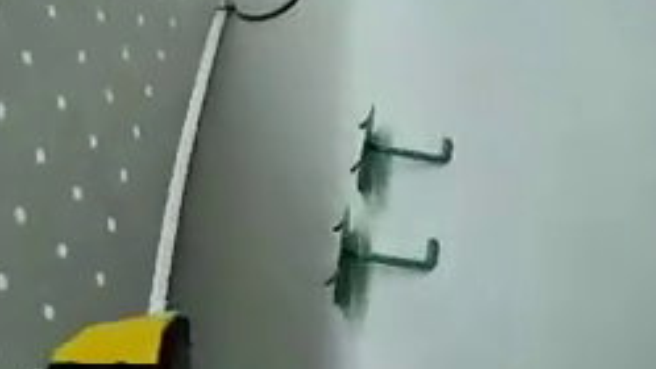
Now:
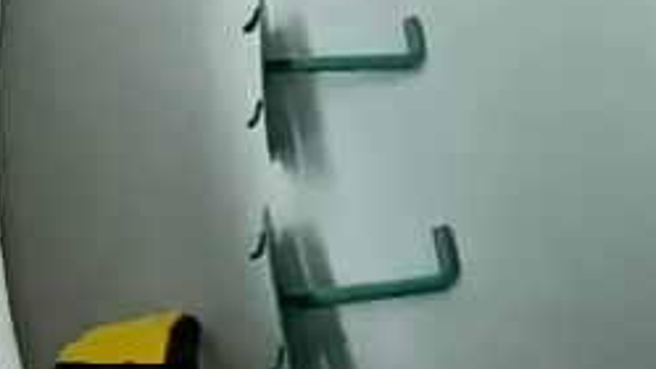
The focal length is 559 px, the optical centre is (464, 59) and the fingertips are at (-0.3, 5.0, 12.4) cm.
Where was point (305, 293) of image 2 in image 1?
[355, 253]
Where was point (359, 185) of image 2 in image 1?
[401, 217]
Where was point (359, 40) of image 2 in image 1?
[418, 144]
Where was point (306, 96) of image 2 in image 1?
[384, 168]
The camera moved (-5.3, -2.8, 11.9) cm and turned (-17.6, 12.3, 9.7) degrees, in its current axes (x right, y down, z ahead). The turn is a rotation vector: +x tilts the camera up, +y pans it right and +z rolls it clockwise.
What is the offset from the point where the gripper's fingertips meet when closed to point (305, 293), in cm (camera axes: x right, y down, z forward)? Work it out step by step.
In image 1: (355, 253)
Lens distortion: significant, but it mostly cancels in the depth
With the camera's turn undone = (355, 253) rotated by (17.6, -12.3, -9.7) degrees = (255, 106)
Disparity in y = 106 - 293 = -187 px
Pixels from centre = 106 - 59 = 47 px
Depth = (focal length × move down - pixels from centre × move ahead) / disparity = (559 × (-2.8) - 47 × 11.9) / (-187) = (-1565.2 - 559.3) / (-187) = -2124.5 / (-187) = 11.4 cm
Right of the camera ≈ -3.6 cm
Down from the camera ≈ 5.3 cm
Offset = (right, down, depth) - fingertips = (-3.6, 5.3, 11.4) - (-0.3, 5.0, 12.4) = (-3.3, 0.3, -1.0) cm
Is that point where the fingertips would close? maybe
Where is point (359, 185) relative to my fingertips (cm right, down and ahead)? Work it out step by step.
In image 1: (401, 217)
Lens distortion: small
With the camera's turn undone = (401, 217) rotated by (17.6, -12.3, -9.7) degrees = (293, 63)
Disparity in y = 63 - 185 = -122 px
Pixels from centre = 63 - 59 = 4 px
Depth = (focal length × move down - pixels from centre × move ahead) / disparity = (559 × (-2.8) - 4 × 11.9) / (-122) = (-1565.2 - 47.6) / (-122) = -1612.8 / (-122) = 13.2 cm
Right of the camera = (x - centre x) × depth / focal length = (359 - 464) × 13.2 / 559 = -2.5 cm
Down from the camera = (y - centre y) × depth / focal length = (185 - 59) × 13.2 / 559 = 3.0 cm
Offset = (right, down, depth) - fingertips = (-2.5, 3.0, 13.2) - (-0.3, 5.0, 12.4) = (-2.2, -2.0, 0.8) cm
Is that point where the fingertips would close? no
